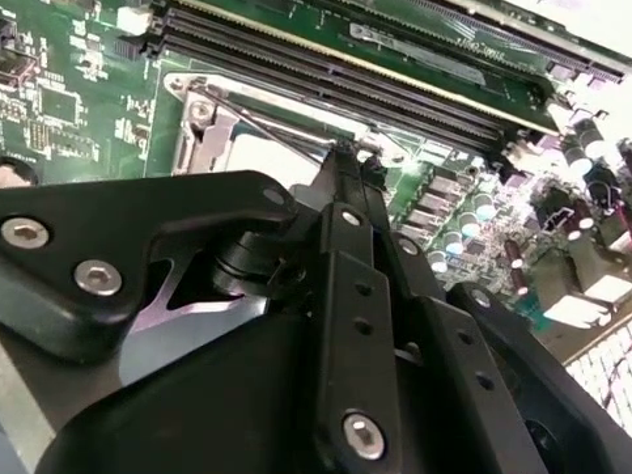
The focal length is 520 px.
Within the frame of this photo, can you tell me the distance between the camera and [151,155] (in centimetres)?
22.6

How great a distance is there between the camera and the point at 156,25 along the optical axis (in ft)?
0.549

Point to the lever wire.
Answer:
(270, 126)

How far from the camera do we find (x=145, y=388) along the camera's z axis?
0.065 metres

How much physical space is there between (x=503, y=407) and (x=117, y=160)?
0.655 feet

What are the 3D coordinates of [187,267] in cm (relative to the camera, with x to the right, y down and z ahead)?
(-2.7, 0.6, 10.8)

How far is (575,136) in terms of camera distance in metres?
0.203

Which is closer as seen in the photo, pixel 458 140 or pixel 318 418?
pixel 318 418

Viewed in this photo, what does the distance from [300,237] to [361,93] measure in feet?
0.328

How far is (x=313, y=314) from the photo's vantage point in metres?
0.086

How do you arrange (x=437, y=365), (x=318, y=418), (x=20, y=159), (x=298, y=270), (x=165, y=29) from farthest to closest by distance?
(x=20, y=159) > (x=165, y=29) > (x=298, y=270) > (x=437, y=365) > (x=318, y=418)

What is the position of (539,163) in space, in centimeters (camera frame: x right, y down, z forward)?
(8.3, -2.8, 19.3)

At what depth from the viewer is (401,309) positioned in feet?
0.345

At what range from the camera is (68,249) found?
0.073 meters

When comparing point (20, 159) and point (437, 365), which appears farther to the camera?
point (20, 159)

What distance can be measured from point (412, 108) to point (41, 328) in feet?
0.529

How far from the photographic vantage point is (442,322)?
9.4 cm

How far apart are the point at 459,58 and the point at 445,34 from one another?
10mm
